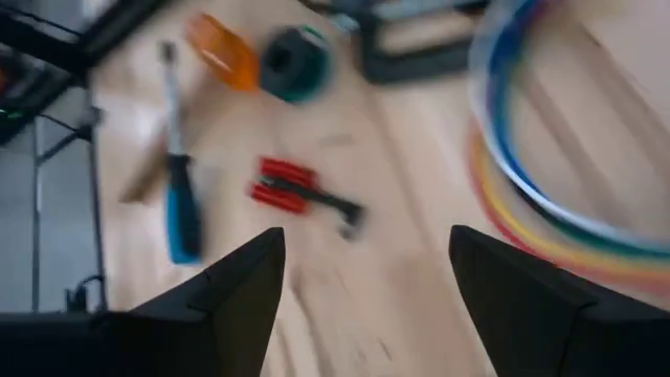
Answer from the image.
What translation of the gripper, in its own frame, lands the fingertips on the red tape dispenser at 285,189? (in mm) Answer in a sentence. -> In the gripper's own frame, the offset from the fingertips to the red tape dispenser at 285,189 is 57 millimetres left, 61 millimetres down and 206 millimetres forward.
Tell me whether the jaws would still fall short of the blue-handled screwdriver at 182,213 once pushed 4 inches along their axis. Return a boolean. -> True
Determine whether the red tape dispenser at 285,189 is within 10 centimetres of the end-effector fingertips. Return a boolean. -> False
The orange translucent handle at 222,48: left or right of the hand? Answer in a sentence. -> For alignment with the orange translucent handle at 222,48, the direction of travel is left.
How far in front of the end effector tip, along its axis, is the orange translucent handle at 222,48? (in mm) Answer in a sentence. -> Moving straight along its axis, the tool tip reaches the level of the orange translucent handle at 222,48 after 301 millimetres.
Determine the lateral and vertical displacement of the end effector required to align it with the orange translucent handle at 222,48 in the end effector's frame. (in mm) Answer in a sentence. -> To line the gripper up with the orange translucent handle at 222,48 in its own frame, it should move 133 millimetres left and 67 millimetres up.
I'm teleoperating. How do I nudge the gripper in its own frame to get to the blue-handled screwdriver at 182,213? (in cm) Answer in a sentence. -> The TCP reaches the blue-handled screwdriver at 182,213 after a tool-frame translation of 17.3 centimetres left, 9.9 centimetres down and 23.3 centimetres forward.
